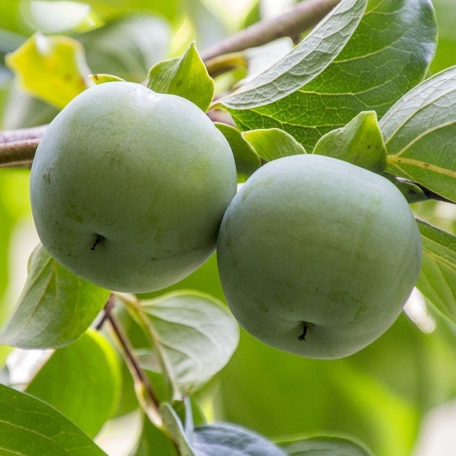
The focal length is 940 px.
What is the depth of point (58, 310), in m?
0.30
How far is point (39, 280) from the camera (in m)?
0.30
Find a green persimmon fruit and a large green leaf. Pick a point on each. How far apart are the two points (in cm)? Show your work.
Green persimmon fruit: pixel (131, 187), depth ≈ 23.5 cm
Large green leaf: pixel (425, 134), depth ≈ 25.6 cm
Offset across the image ≈ 8.0 cm
Depth offset = 25.6 - 23.5 = 2.1 cm
Straight-line distance = √(offset across the image² + depth offset²) = √(8.0² + 2.1²) = 8.3 cm
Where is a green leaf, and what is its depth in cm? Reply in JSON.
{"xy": [189, 338], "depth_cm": 34.6}
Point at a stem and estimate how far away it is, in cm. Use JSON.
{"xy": [134, 368], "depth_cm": 33.7}
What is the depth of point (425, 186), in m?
0.26
